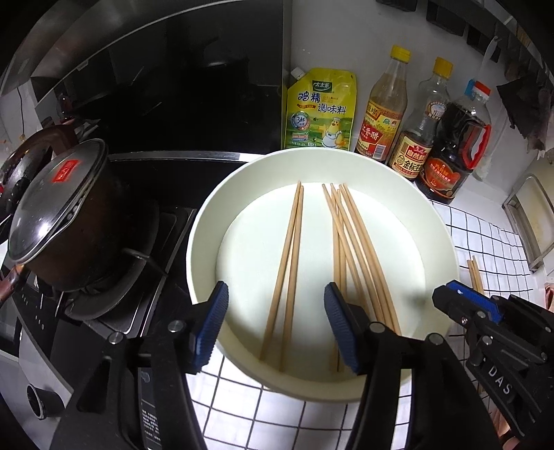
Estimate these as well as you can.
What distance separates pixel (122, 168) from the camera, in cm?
39.1 cm
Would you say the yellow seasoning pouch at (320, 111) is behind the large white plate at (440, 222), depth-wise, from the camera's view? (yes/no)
Yes
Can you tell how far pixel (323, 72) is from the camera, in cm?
28.8 cm
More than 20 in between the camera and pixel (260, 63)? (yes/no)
No
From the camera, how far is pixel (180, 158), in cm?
39.3 cm
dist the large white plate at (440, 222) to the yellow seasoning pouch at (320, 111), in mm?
273 mm
